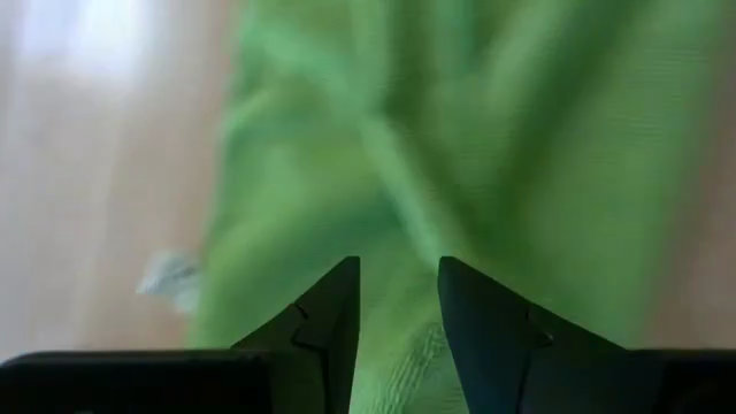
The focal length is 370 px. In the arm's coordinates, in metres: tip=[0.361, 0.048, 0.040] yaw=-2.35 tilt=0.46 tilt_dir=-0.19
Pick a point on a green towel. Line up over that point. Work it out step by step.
Green towel: pixel (476, 130)
Going straight down, the gripper lands at: (425, 259)
Error right in the picture ≈ 0.022 m
Error up in the picture ≈ 0.052 m
Picture right, in the arm's axes = (cos(yaw), sin(yaw)) = (cos(-2.35), sin(-2.35)) = (-0.703, -0.711)
Picture up, in the arm's axes = (-sin(yaw), cos(yaw)) = (0.711, -0.703)
Move = error right × picture right + error up × picture up = 0.022 × (-0.703, -0.711) + 0.052 × (0.711, -0.703) = (0.022, -0.052) m
New position = tip + move = (0.361, 0.048) + (0.022, -0.052) = (0.383, -0.004) m
Length of the move = √(0.022² + (-0.052)²) = 0.056 m
Lined up before moving (within 0.02 m)? 0.056 ≥ 0.02, so no
